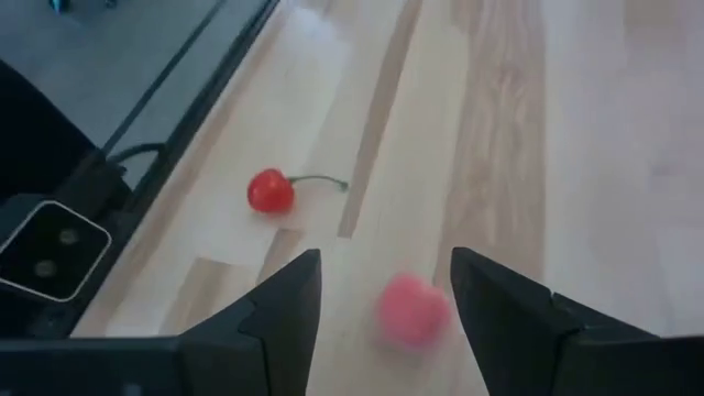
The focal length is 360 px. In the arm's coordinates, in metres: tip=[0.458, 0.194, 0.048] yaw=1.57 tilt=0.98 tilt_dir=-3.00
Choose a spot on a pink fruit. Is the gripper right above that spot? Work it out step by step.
Pink fruit: pixel (414, 310)
Where the gripper would land: (398, 296)
Gap right in the image: about 0.006 m
Gap up in the image: about -0.005 m
Image right, in the arm's axes = (cos(yaw), sin(yaw)) = (cos(1.57), sin(1.57)) = (0.001, 1.000)
Image up, in the arm's axes = (-sin(yaw), cos(yaw)) = (-1.000, 0.001)
Move = gap right * image right + gap up * image up = 0.006 * (0.001, 1.000) + (-0.005) * (-1.000, 0.001) = (0.005, 0.006) m
New position = tip + move = (0.458, 0.194) + (0.005, 0.006) = (0.463, 0.200) m
Distance to move = sqrt(0.005^2 + 0.006^2) = 0.008 m
Lined up (within 0.02 m)? 0.008 < 0.02, so yes
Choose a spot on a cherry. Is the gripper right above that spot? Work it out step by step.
Cherry: pixel (270, 190)
Where the gripper would land: (398, 296)
Gap right in the image: about -0.065 m
Gap up in the image: about 0.065 m
Image right, in the arm's axes = (cos(yaw), sin(yaw)) = (cos(1.57), sin(1.57)) = (0.001, 1.000)
Image up, in the arm's axes = (-sin(yaw), cos(yaw)) = (-1.000, 0.001)
Move = gap right * image right + gap up * image up = -0.065 * (0.001, 1.000) + 0.065 * (-1.000, 0.001) = (-0.065, -0.065) m
New position = tip + move = (0.458, 0.194) + (-0.065, -0.065) = (0.393, 0.129) m
Distance to move = sqrt((-0.065)^2 + (-0.065)^2) = 0.092 m
Lined up (within 0.02 m)? 0.092 >= 0.02, so no
